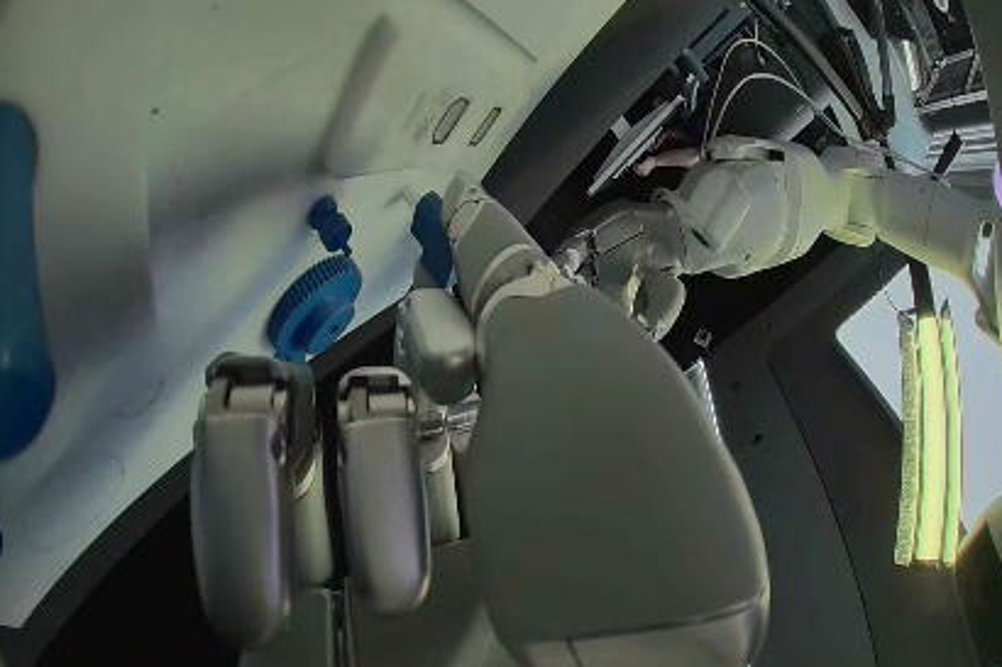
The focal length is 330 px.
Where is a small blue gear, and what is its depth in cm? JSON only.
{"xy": [311, 316], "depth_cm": 15.5}
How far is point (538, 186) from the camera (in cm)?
49.3
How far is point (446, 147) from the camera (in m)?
0.158
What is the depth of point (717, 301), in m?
2.710
